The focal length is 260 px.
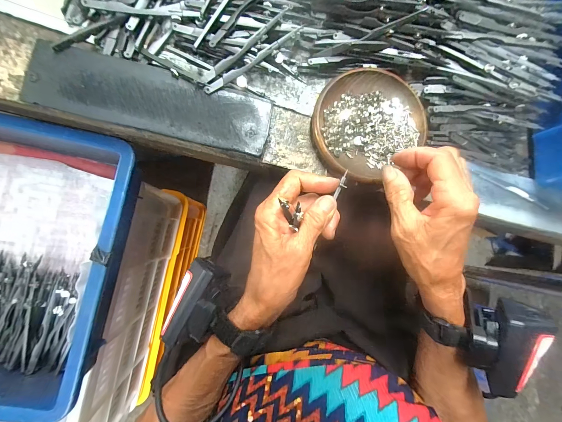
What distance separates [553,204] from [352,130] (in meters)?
0.246

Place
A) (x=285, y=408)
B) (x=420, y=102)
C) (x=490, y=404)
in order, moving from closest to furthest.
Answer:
(x=285, y=408) → (x=420, y=102) → (x=490, y=404)

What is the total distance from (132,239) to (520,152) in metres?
0.516

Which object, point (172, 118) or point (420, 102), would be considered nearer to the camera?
point (172, 118)

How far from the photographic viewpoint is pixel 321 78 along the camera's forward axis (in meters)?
0.273

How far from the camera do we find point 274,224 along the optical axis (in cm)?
19.7

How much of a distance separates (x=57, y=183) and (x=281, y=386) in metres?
0.353

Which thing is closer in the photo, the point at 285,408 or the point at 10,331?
the point at 285,408

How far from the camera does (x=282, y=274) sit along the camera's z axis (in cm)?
18.8

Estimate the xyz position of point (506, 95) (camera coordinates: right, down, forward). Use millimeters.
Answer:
(221, -113, 253)

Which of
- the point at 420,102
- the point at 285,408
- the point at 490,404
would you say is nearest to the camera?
the point at 285,408

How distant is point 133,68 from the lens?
0.238m

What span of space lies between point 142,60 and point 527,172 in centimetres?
42.4

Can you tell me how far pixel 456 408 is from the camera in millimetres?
235

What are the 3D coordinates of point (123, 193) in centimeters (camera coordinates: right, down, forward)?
(-16.8, -1.8, 27.6)

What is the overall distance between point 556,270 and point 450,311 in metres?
0.904

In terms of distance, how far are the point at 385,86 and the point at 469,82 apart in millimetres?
78

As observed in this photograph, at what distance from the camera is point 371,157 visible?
262mm

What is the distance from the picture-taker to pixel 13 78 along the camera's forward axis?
9.11 inches

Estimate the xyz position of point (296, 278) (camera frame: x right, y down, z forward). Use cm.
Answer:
(1.1, 5.0, 19.0)

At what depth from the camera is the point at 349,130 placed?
0.258 meters

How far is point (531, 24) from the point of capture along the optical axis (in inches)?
9.46

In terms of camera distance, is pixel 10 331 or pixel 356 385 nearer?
pixel 356 385
